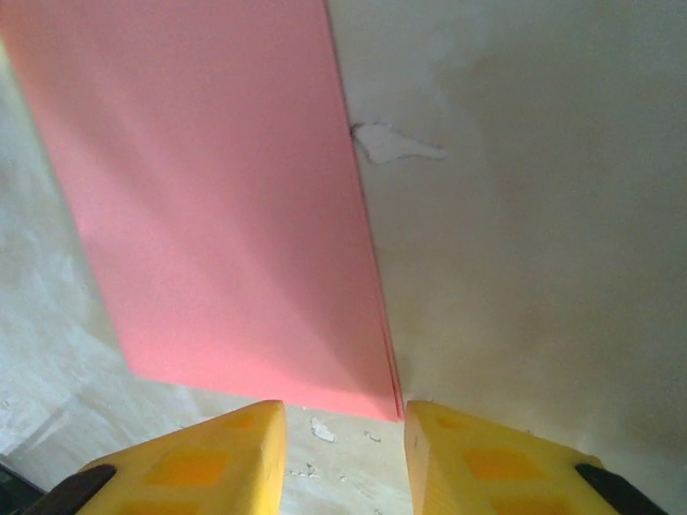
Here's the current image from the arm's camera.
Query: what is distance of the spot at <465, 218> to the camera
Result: ~69 millimetres
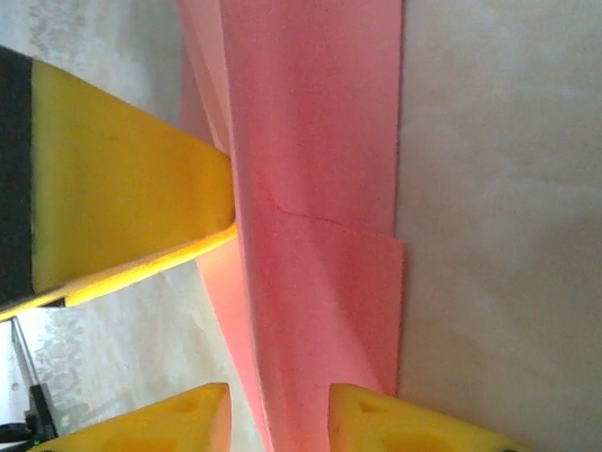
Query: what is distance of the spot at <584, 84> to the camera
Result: ~64 millimetres
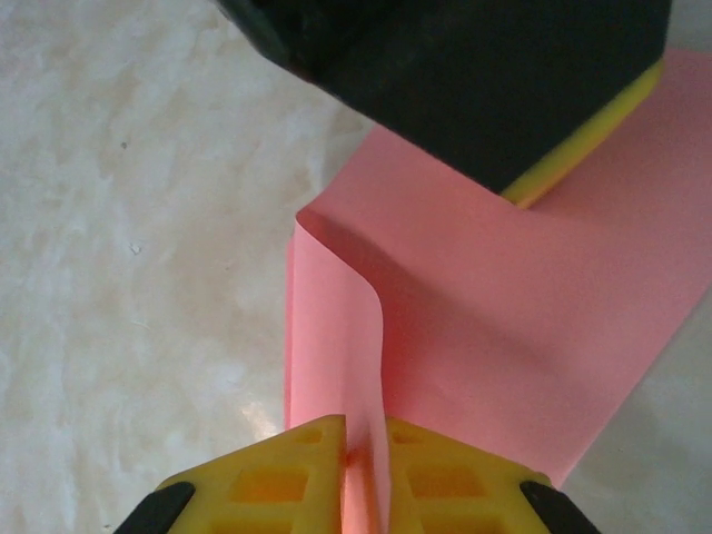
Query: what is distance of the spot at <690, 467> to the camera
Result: ~84 millimetres
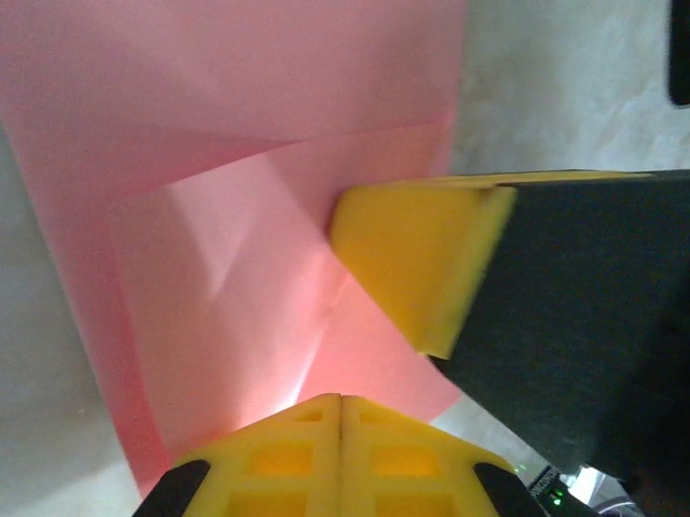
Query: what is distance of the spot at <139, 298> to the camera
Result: ~76 millimetres
